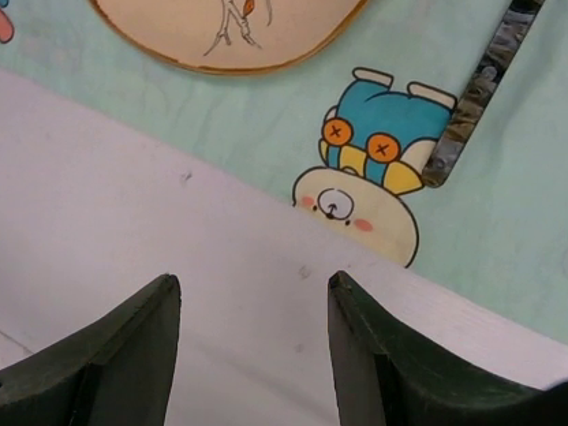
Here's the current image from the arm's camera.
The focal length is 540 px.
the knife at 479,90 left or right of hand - Right.
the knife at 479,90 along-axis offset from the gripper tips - 11.7cm.
